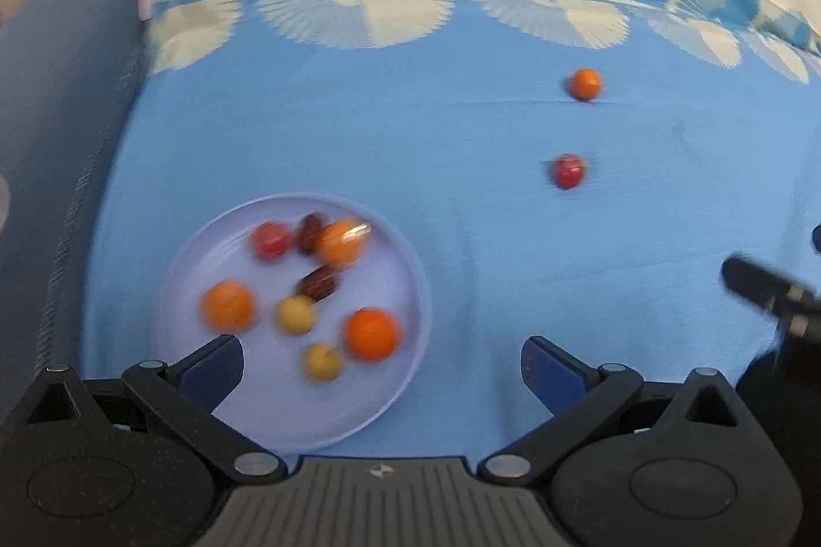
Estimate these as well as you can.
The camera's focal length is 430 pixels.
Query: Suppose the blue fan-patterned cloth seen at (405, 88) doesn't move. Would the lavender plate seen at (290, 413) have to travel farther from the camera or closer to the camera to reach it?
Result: farther
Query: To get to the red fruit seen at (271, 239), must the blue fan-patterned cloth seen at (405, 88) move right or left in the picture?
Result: left
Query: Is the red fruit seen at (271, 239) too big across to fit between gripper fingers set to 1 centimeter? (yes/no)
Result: yes
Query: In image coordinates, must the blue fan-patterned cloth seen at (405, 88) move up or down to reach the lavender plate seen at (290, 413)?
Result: down
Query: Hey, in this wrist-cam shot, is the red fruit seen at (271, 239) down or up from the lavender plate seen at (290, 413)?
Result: up
